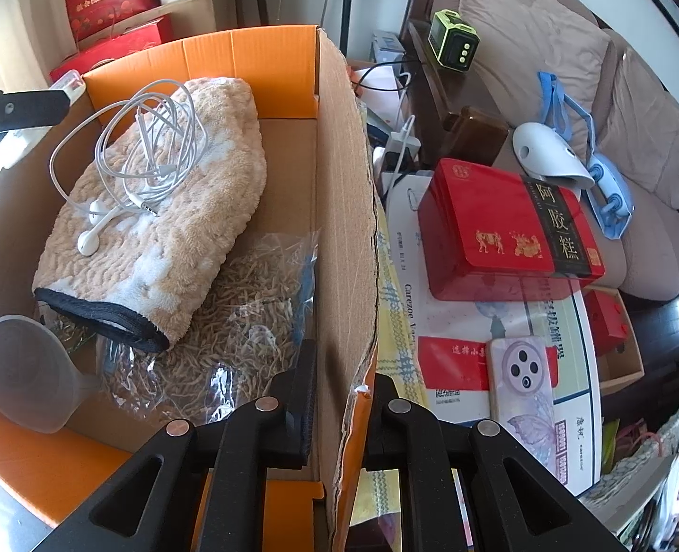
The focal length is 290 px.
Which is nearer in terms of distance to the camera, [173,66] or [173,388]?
[173,388]

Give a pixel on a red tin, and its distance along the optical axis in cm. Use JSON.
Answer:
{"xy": [502, 233], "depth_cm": 21.6}

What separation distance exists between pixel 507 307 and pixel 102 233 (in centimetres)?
35.4

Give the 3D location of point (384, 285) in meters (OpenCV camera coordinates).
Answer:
(0.029, 0.006, 0.183)

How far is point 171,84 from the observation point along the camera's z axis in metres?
0.177

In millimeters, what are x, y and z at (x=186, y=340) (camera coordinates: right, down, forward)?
(-77, 33, 131)

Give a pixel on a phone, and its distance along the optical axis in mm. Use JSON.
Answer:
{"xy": [523, 390], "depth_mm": 217}

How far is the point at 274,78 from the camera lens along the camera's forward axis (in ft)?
0.647

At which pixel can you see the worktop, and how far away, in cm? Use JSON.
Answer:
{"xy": [574, 356], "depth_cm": 24.8}

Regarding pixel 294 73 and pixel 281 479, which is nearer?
pixel 281 479

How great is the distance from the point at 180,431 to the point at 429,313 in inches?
9.16

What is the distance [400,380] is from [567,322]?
0.262 m

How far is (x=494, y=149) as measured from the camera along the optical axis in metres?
0.334

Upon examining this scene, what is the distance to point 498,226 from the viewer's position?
0.219 metres

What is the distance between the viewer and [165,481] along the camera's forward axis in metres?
0.044

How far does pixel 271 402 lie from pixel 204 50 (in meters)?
0.253

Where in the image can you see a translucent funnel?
(20, 369)

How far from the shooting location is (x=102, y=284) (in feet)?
0.376

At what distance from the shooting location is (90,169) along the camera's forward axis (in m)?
0.143

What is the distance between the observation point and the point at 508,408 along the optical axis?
0.209 meters
